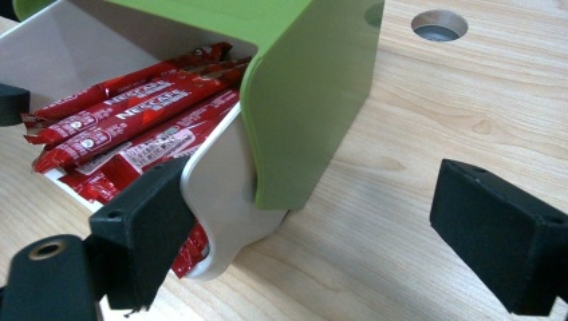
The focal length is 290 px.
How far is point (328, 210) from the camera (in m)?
0.194
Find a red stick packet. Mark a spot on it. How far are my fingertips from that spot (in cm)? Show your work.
Where the fingertips would meet: at (306, 177), depth ≈ 11.2 cm
Red stick packet: at (141, 117), depth ≈ 14.2 cm
Forward = object depth − fingertip depth = 14.2 − 11.2 = 3.0 cm
Right of the fingertips ≈ -7.8 cm
Down from the fingertips ≈ -2.8 cm
Straight-line distance = √(forward² + right² + down²) = √(3.0² + (-7.8)² + (-2.8)²) = 8.8 cm
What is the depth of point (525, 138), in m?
0.203
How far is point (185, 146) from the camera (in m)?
0.142
